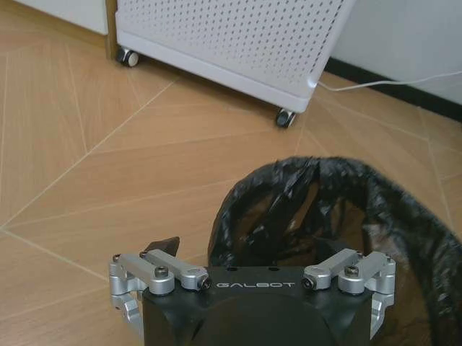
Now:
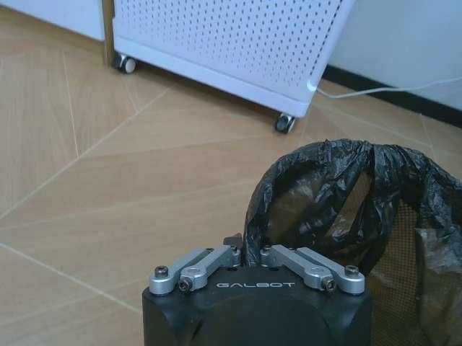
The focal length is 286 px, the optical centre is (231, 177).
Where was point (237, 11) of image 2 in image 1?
[239, 9]
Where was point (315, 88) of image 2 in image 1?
[315, 84]
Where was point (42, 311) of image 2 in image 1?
[63, 300]
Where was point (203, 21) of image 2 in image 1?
[206, 18]
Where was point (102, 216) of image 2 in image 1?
[112, 211]
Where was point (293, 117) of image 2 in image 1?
[293, 112]
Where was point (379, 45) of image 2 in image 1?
[380, 38]
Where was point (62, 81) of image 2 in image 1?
[67, 76]
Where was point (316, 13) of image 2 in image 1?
[318, 12]
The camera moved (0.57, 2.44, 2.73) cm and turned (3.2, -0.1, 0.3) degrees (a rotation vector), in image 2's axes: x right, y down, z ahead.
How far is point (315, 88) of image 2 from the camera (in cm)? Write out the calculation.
In image 1: (315, 84)
Lens distortion: small
Without the rotation = (315, 84) rotated by (-3.2, 0.1, -0.3) degrees = (314, 101)
Disparity in y = 101 - 88 = 13 px
Pixels from centre = 101 - 177 = -76 px
Depth = (focal length × move down - pixels from centre × move ahead) / disparity = (286 × 2.44 - (-76) × 2.73) / 13 = (697.84 - (-207.48)) / 13 = 905.32 / 13 = 69.6 cm
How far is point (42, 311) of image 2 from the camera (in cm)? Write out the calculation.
In image 1: (63, 300)
Lens distortion: small
Without the rotation = (63, 300) rotated by (-3.2, 0.1, -0.3) degrees = (60, 320)
Disparity in x = 60 - 42 = 18 px
Pixels from centre = 60 - 231 = -171 px
Depth = (focal length × move right - pixels from centre × move ahead) / disparity = (286 × 0.57 - (-171) × 2.73) / 18 = (163.02 - (-466.83)) / 18 = 629.85 / 18 = 35.0 cm
